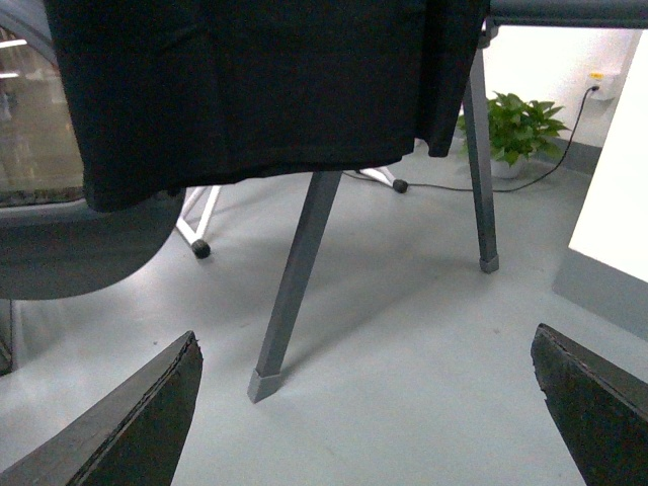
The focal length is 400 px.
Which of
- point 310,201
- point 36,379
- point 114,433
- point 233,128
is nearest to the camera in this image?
point 114,433

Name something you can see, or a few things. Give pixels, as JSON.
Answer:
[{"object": "white panel", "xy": [618, 181]}, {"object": "potted plant", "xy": [521, 128]}]

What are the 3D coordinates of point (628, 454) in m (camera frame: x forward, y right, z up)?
(0.072, 0.055, -0.037)

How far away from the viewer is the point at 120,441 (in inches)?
2.63

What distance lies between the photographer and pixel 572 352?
3.39 inches

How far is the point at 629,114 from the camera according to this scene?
30.12 inches

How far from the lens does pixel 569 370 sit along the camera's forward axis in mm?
86

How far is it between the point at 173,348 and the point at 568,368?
0.09 metres

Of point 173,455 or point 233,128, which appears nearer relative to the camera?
point 173,455

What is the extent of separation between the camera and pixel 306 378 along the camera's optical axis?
78.6 centimetres

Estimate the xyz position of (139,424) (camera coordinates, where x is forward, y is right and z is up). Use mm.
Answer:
(72, -33, -32)

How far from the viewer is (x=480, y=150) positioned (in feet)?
2.78

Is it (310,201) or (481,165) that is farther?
(481,165)

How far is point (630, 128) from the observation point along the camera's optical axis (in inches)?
30.26

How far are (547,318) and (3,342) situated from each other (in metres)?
1.21

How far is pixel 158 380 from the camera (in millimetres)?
80

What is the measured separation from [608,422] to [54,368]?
38.89 inches

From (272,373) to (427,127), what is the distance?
486 mm
